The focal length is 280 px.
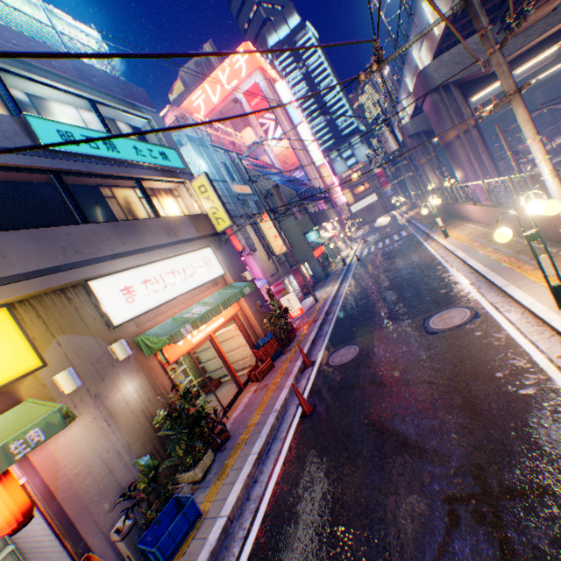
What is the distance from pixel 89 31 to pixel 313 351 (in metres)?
15.3

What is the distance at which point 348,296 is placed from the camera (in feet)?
50.3

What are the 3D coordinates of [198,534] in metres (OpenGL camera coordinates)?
(-1.46, -4.51, -4.98)

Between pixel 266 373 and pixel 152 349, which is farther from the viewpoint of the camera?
pixel 266 373

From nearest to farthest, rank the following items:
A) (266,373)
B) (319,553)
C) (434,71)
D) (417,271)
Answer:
(319,553), (266,373), (417,271), (434,71)

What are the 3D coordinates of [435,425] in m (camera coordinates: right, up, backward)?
(2.65, -2.48, -4.80)

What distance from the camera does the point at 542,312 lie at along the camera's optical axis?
5.71 meters

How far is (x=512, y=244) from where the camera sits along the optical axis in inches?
385

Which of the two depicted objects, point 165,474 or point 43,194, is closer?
point 165,474

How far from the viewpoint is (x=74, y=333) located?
6227 mm

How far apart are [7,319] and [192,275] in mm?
5254

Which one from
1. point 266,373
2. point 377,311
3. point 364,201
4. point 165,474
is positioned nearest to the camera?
point 165,474

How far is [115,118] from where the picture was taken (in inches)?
431

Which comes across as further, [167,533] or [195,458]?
[195,458]

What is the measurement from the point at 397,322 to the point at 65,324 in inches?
360

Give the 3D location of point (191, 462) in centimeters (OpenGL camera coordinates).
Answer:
(-217, -443, -683)

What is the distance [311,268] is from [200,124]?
826 inches

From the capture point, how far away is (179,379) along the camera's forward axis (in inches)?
451

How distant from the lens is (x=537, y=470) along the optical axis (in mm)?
3438

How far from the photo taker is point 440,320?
7.95 m

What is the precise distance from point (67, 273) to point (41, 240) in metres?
0.87

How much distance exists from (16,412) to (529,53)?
2717 cm

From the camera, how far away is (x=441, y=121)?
18000 mm
